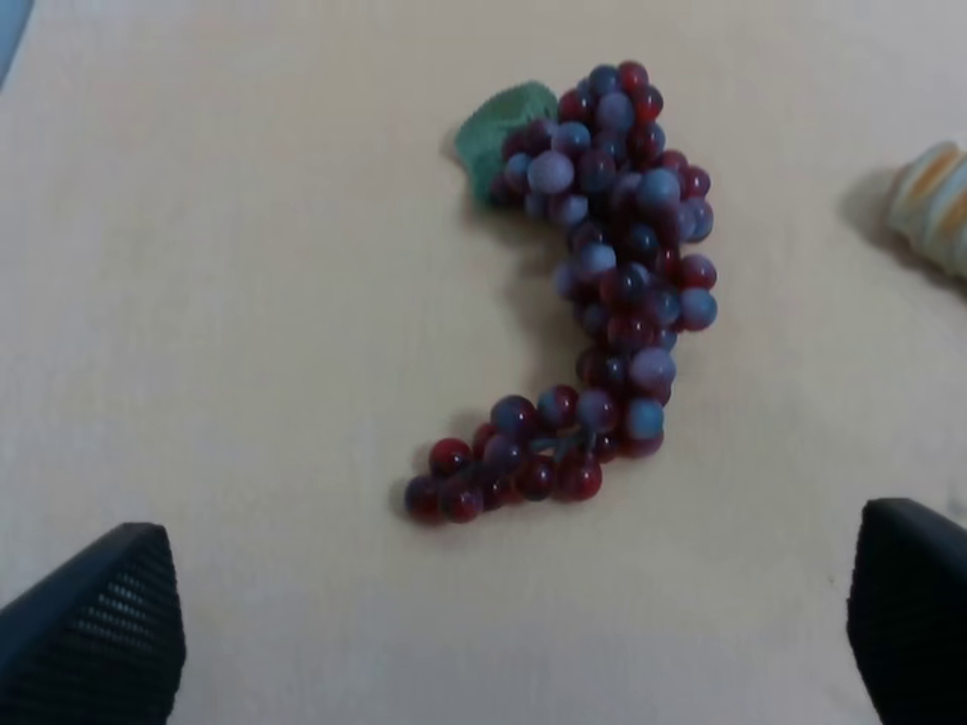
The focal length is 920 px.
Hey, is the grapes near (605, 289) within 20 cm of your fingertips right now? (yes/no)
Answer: No
